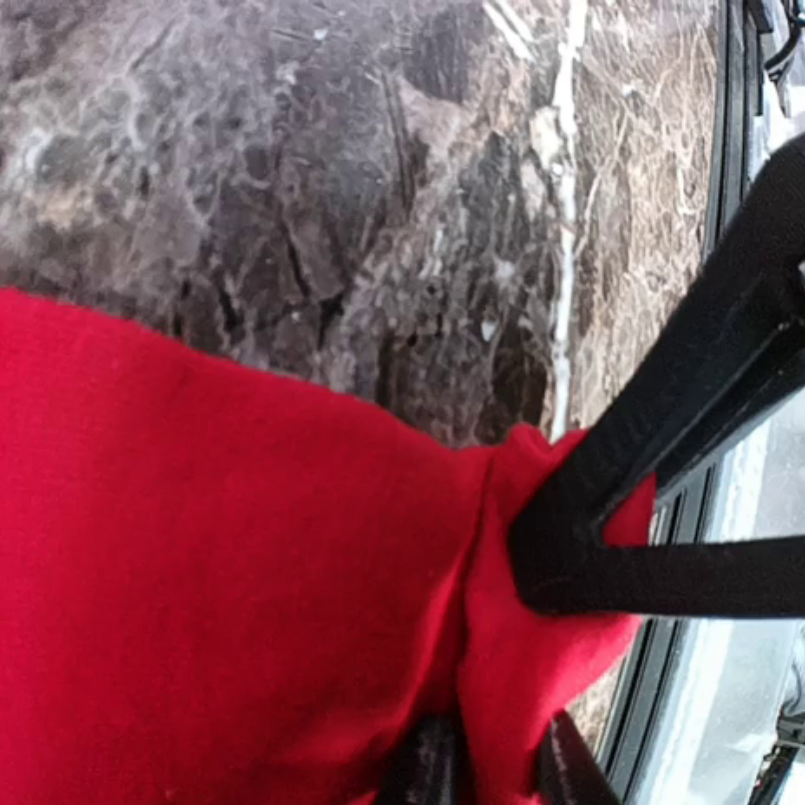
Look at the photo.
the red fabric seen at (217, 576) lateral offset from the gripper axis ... left by 1.2 in
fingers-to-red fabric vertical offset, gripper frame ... up by 1.7 in
